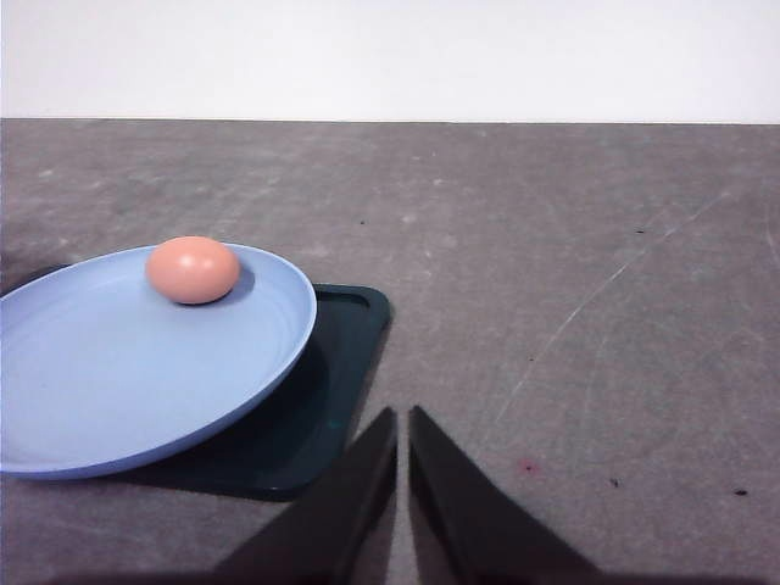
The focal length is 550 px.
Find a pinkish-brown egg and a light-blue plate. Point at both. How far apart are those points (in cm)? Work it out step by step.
Pinkish-brown egg: at (190, 268), depth ≈ 33.5 cm
Light-blue plate: at (123, 377), depth ≈ 30.6 cm
Gap across the image ≈ 6.6 cm
Depth gap = 33.5 - 30.6 = 2.9 cm
Total distance = √(gap across the image² + depth gap²) = √(6.6² + 2.9²) = 7.2 cm
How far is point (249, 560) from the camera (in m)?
0.07
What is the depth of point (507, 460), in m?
0.26
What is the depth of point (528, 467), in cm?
25.6
